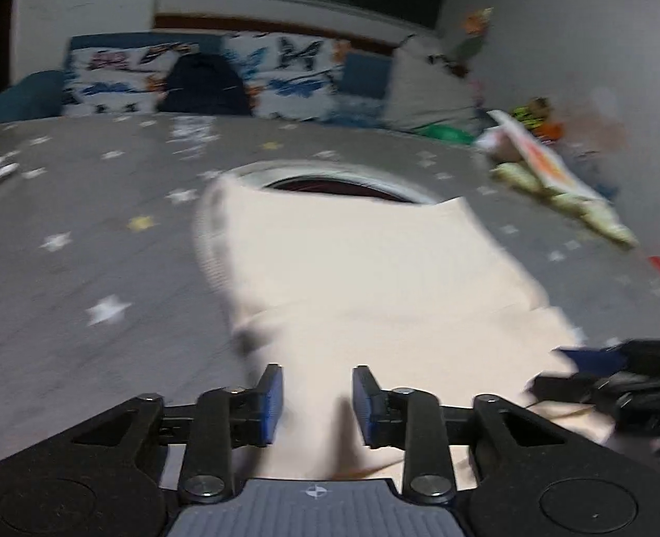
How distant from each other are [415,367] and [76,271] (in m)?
0.239

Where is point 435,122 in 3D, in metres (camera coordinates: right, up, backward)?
(0.579, 0.798, -1.958)

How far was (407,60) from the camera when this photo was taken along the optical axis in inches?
74.48

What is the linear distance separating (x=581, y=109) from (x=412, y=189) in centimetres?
182.9

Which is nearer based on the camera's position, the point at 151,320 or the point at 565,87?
the point at 151,320

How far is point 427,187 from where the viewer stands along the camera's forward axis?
0.500 meters

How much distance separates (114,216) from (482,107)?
248.2cm

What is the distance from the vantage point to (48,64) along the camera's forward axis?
1.373 metres

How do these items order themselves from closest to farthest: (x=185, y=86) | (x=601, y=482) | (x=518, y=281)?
(x=601, y=482) → (x=518, y=281) → (x=185, y=86)

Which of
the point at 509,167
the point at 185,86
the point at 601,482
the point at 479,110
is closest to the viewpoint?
the point at 601,482

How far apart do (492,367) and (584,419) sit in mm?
82

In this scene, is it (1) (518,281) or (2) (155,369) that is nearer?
(2) (155,369)

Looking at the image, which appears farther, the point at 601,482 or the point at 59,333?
the point at 59,333

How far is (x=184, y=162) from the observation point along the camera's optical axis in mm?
408

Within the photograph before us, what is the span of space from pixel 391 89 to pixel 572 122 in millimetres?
1013

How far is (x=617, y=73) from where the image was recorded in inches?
53.22

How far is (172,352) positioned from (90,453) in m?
0.156

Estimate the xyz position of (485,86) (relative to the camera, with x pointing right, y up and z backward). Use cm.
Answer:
(104.4, 122.1, -224.2)

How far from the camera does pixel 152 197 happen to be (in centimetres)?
33.5

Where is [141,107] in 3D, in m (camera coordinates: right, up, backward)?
(-0.795, 0.691, -1.407)

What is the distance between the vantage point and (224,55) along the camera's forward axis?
1554 millimetres

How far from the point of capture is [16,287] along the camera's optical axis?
207 mm

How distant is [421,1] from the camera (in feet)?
8.001
